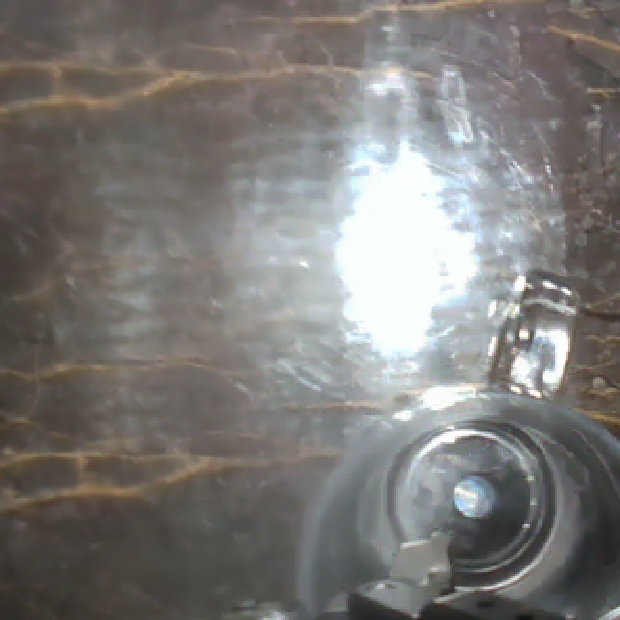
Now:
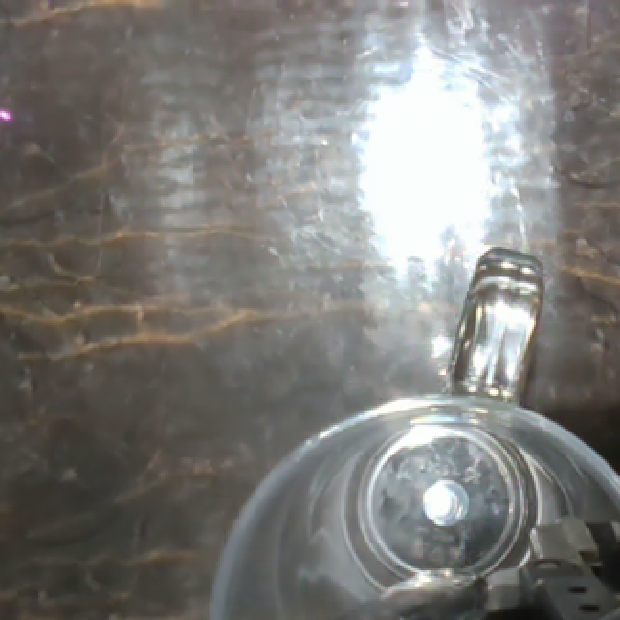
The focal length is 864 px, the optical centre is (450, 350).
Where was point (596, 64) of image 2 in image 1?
[610, 183]
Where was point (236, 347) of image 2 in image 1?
[194, 500]
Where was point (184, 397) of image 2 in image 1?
[130, 559]
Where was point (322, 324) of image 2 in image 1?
[297, 475]
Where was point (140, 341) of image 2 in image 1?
[82, 494]
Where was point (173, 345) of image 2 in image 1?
[118, 497]
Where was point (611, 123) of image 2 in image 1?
out of view
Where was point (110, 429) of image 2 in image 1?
[38, 598]
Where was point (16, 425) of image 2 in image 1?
out of view
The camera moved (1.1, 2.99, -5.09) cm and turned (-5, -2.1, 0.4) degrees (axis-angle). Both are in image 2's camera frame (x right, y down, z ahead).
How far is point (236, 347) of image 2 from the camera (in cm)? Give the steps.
Match in image 1: (194, 500)
Lens distortion: small
Without the rotation = (194, 500) rotated by (5, 2.1, -0.4) degrees = (232, 424)
Parallax in y = 424 − 347 = 77 px
Pixels from centre = 424 − 350 = 74 px
Depth = (focal length × move down − pixels from centre × move ahead) ÷ parallax = (864 × 2.99 − 74 × (-5.09)) ÷ 77 = (2583.36 − (-376.66)) ÷ 77 = 2960.02 ÷ 77 = 38.4 cm
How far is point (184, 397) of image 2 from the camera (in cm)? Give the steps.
Match in image 1: (130, 559)
Lens distortion: small
Without the rotation = (130, 559) rotated by (5, 2.1, -0.4) degrees = (172, 481)
Parallax in y = 481 − 397 = 84 px
Pixels from centre = 481 − 350 = 131 px
Depth = (focal length × move down − pixels from centre × move ahead) ÷ parallax = (864 × 2.99 − 131 × (-5.09)) ÷ 84 = (2583.36 − (-666.79)) ÷ 84 = 3250.15 ÷ 84 = 38.7 cm
